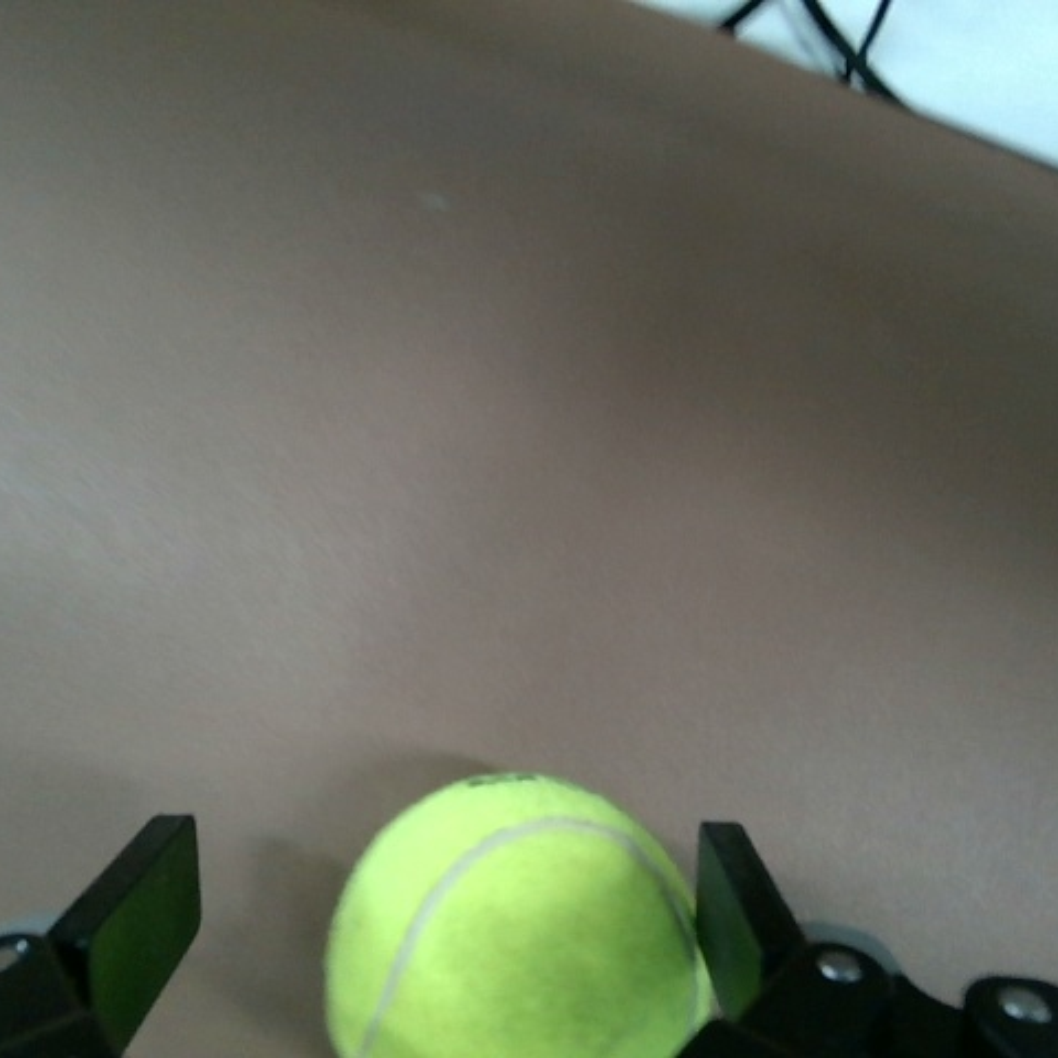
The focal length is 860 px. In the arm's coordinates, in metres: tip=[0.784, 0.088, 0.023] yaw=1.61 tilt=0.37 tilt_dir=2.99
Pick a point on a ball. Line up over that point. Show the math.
Ball: pixel (516, 924)
Going straight down, the gripper lands at: (454, 842)
Error right in the picture ≈ 0.010 m
Error up in the picture ≈ -0.010 m
Picture right, in the arm's axes = (cos(yaw), sin(yaw)) = (cos(1.61), sin(1.61)) = (-0.039, 0.999)
Picture up, in the arm's axes = (-sin(yaw), cos(yaw)) = (-0.999, -0.039)
Move = error right * picture right + error up * picture up = 0.010 * (-0.039, 0.999) + (-0.010) * (-0.999, -0.039) = (0.010, 0.010) m
Goal = tip + move = (0.784, 0.088) + (0.010, 0.010) = (0.794, 0.098) m
Distance to move = sqrt(0.010^2 + 0.010^2) = 0.014 m
Lined up to begin with (within 0.02 m)? 0.014 < 0.02, so yes
